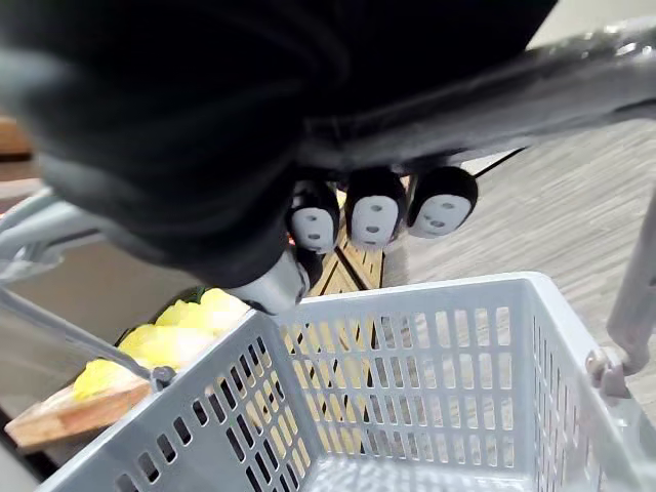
The segment joining the handle @ (575, 72) and pixel (141, 185) has a length of 71mm.
From the camera's viewpoint, the closer of the handle @ (575, 72) and pixel (617, 453) is the handle @ (575, 72).
Along the camera's viewing axis, pixel (319, 393) is 322mm out.
Pixel (135, 426) sits 201mm from the camera.
Pixel (251, 399) lies at roughly 285mm from the camera.
Relative to the camera, pixel (141, 185) sits at a depth of 51mm.
In camera coordinates, pixel (338, 447) has a depth of 329mm.
From where the picture was taken, pixel (152, 247) is about 62mm away.
